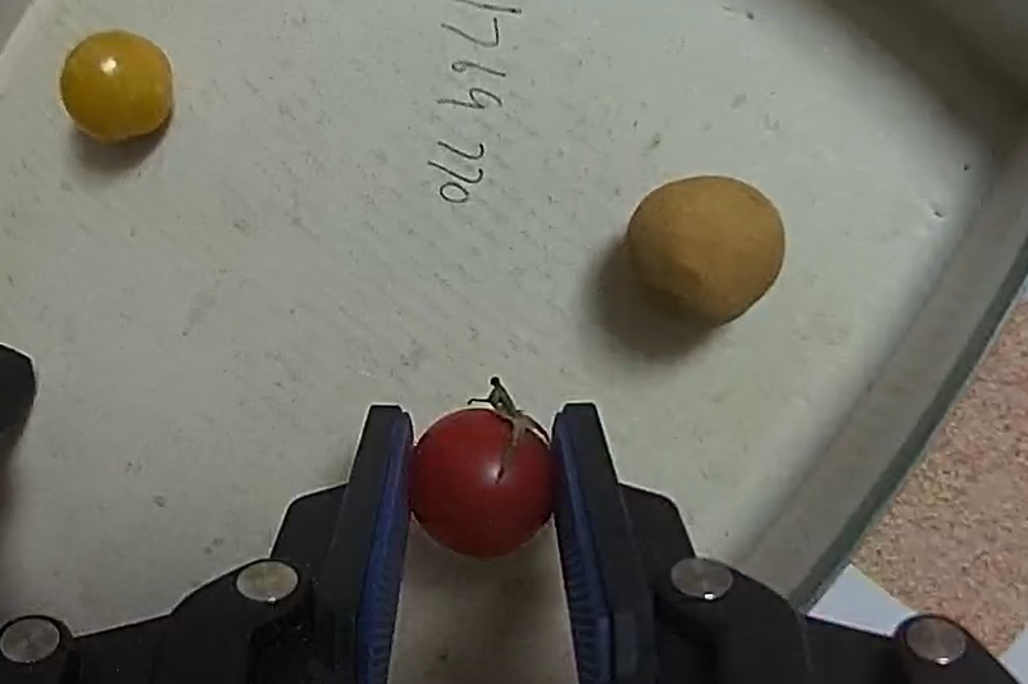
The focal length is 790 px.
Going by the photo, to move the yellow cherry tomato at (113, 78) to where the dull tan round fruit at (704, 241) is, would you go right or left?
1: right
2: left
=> 1
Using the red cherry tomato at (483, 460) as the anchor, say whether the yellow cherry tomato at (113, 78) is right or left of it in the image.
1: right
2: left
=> 2
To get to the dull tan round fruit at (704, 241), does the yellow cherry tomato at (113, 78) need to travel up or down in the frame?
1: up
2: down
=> 2
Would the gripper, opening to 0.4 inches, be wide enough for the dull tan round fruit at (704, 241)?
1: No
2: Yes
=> 1
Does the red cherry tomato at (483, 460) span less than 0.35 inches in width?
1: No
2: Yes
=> 1
